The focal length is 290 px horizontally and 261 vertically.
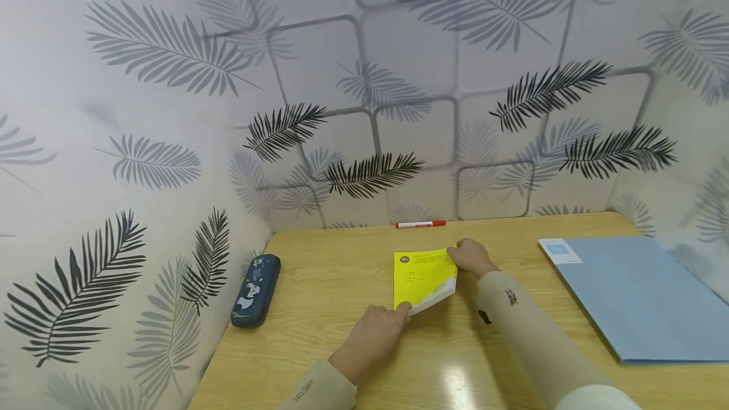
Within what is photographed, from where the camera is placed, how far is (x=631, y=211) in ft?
2.414

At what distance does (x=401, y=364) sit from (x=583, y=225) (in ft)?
1.998

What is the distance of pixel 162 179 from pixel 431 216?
0.661m

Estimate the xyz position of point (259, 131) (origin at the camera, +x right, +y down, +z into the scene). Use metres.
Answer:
(-0.256, -0.200, 0.722)

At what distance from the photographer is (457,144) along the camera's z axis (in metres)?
0.728

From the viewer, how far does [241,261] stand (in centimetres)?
77.5

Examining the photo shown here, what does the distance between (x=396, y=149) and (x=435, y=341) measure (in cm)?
48.4

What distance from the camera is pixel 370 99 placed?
670mm

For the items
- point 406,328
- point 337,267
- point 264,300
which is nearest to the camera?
point 406,328

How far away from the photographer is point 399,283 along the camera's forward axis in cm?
69.1

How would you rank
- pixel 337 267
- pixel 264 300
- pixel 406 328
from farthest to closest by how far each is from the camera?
pixel 337 267 > pixel 264 300 > pixel 406 328

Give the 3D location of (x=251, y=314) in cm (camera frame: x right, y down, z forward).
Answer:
(-25.0, 26.8, 65.5)

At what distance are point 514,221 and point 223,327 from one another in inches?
31.15

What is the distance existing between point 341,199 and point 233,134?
336mm

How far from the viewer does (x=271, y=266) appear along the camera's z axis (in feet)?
2.511

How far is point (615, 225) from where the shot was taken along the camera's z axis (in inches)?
29.41

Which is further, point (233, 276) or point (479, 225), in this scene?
point (479, 225)

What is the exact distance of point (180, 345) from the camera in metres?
0.537

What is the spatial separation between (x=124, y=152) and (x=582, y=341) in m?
0.858

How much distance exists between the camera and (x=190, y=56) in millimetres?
595

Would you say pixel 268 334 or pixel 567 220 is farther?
pixel 567 220

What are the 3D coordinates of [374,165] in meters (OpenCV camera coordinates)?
(0.029, -0.116, 0.780)
